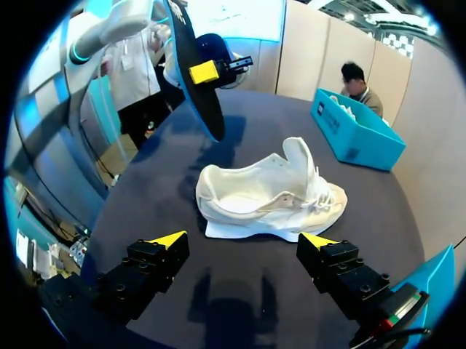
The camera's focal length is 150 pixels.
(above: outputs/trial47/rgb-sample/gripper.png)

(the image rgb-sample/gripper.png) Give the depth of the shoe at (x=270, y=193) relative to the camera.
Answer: The shoe at (x=270, y=193) is at a depth of 10.8 inches.
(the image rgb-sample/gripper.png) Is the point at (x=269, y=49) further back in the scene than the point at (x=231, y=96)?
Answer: Yes.
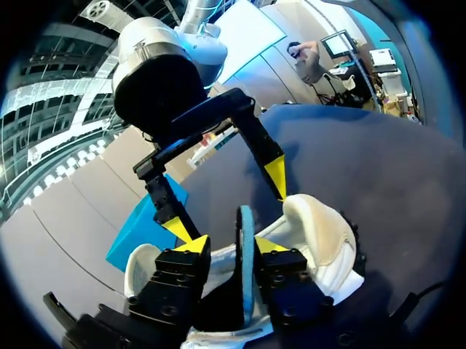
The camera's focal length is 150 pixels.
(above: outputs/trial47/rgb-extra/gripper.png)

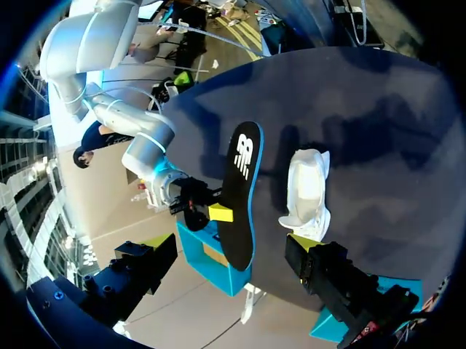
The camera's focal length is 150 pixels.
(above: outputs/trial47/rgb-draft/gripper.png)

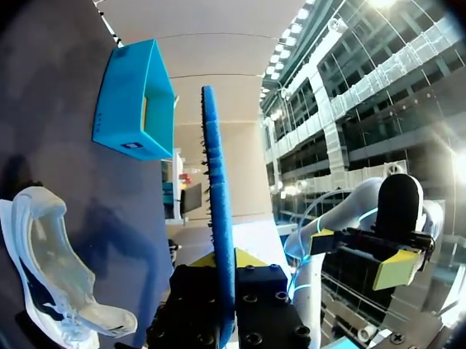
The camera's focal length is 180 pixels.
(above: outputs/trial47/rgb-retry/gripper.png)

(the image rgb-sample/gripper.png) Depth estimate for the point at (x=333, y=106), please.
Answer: The camera depth at the point at (x=333, y=106) is 16.9 inches.
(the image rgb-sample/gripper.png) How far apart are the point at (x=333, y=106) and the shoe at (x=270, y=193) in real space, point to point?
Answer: distance from the point at (x=333, y=106) to the shoe at (x=270, y=193) is roughly 16.5 inches
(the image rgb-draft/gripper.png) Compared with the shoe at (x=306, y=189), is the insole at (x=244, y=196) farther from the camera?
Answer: No.
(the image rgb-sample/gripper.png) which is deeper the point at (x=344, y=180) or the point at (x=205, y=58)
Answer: Between the point at (x=205, y=58) and the point at (x=344, y=180), the one that lies farther from the camera is the point at (x=344, y=180).
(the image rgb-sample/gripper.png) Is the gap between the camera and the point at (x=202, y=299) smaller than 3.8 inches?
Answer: No.
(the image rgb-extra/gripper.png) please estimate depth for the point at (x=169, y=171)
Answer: The point at (x=169, y=171) appears at a camera distance of 104.8 inches.
